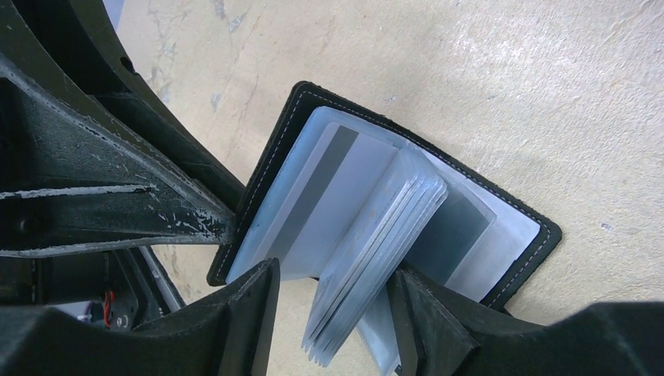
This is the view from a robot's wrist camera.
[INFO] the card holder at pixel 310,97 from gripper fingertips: 3 inches
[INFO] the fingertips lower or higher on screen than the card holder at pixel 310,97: lower
